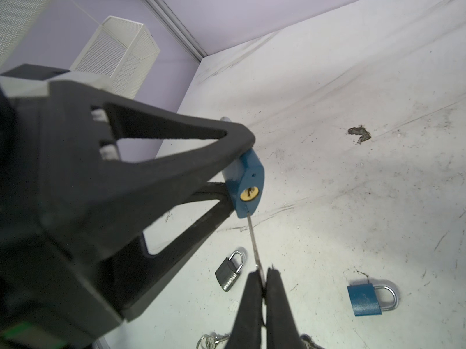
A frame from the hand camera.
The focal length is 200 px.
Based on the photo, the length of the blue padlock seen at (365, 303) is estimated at 1.6 in.
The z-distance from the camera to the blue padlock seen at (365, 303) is 7.4 in.
